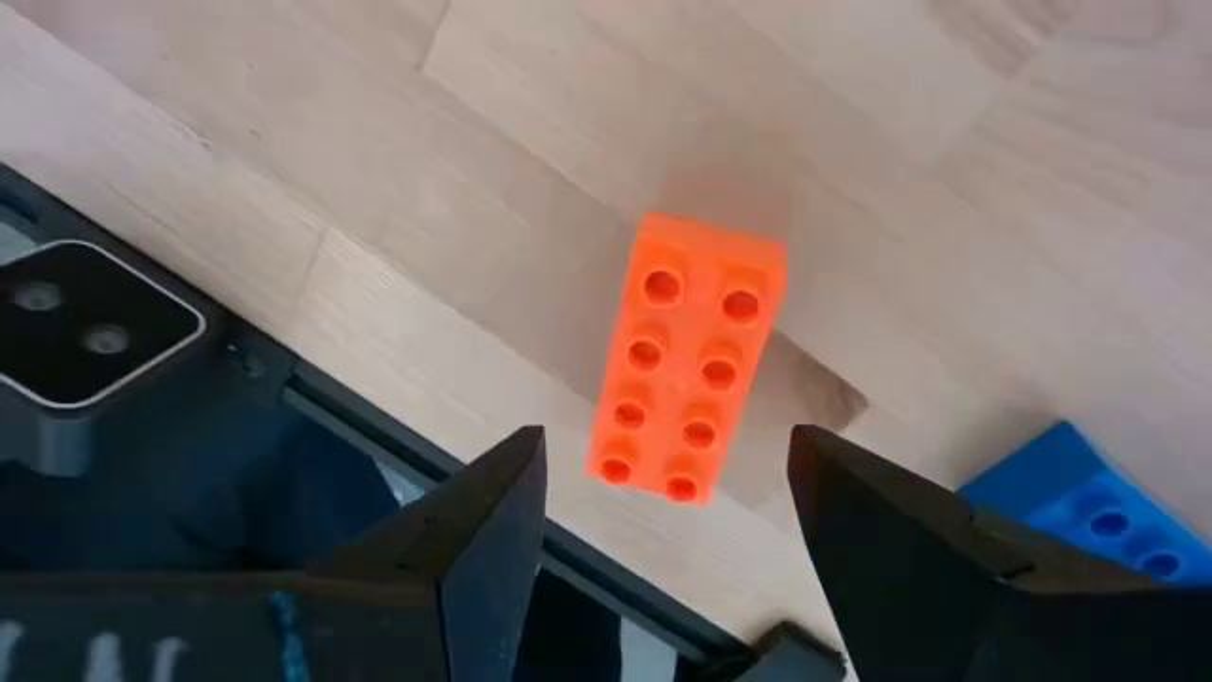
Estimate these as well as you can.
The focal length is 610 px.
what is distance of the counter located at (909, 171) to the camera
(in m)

I'd say 0.129 m.

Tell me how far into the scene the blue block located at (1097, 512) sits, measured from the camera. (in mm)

Close to 136 mm.

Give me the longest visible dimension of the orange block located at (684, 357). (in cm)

6.8 cm or so.

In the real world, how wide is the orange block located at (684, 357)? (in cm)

About 3.2 cm, judging by the image.

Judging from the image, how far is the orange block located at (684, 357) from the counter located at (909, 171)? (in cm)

Best guess: 6.2 cm.

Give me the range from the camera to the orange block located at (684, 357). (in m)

It's about 0.138 m away.

